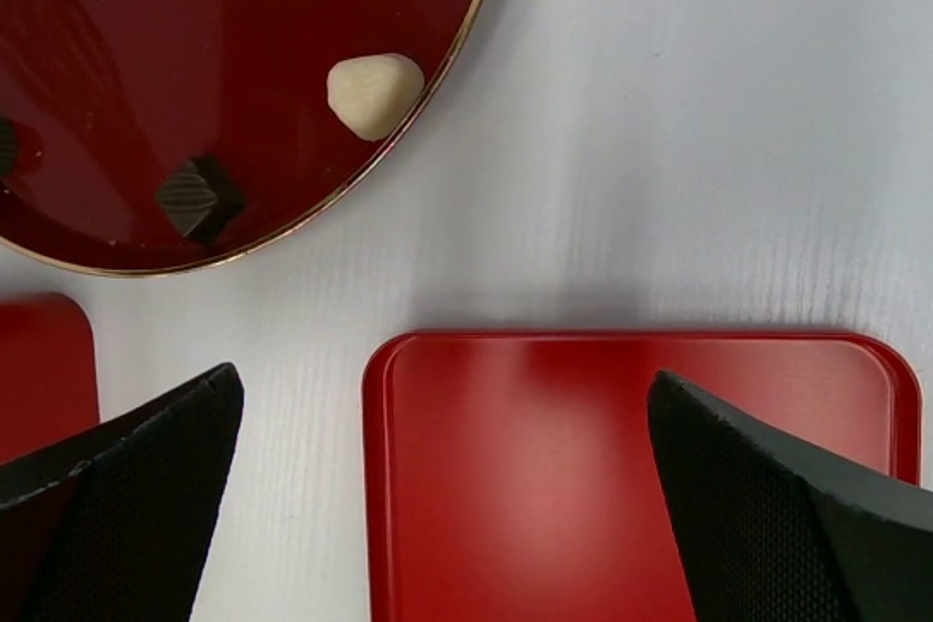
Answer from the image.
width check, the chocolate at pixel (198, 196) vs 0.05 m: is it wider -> No.
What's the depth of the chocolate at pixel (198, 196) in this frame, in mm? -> Around 255 mm.
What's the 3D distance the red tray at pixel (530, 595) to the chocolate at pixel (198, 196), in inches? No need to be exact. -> That's roughly 8 in.
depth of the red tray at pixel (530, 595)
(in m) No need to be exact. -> It's roughly 0.25 m from the lens.
